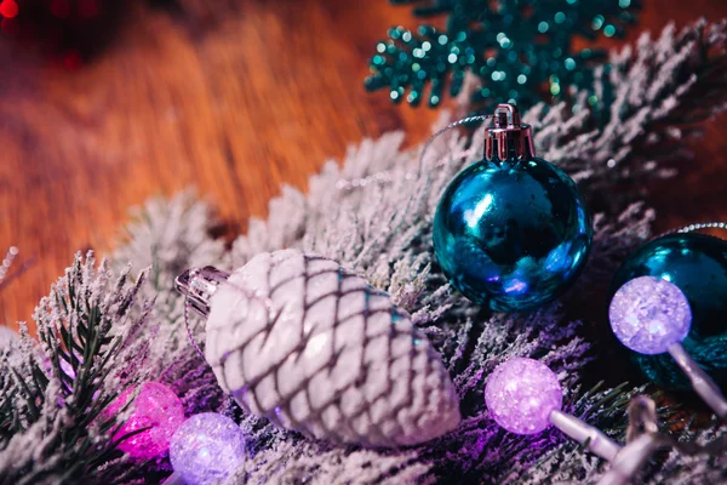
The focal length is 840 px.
Is the blue christmas ball ornament located at 511,223's width under 2 centimetres?
Answer:
no
How far into the scene is the blue christmas ball ornament located at 511,223, counting from the camera in cm?
Answer:
20.8
Along its longest axis, how long is the silver clip on pine cone in cm?
Answer:
6.9
Would the purple glowing light bulb located at 660,330 make it through a 3.3 centimetres-wide passage?
Answer:
yes
7 centimetres: is the silver clip on pine cone wider than that?
Answer:
no
Measure the width of the pink glowing light bulb located at 522,395 from the image. Report lengths in cm.
Answer:
1.7
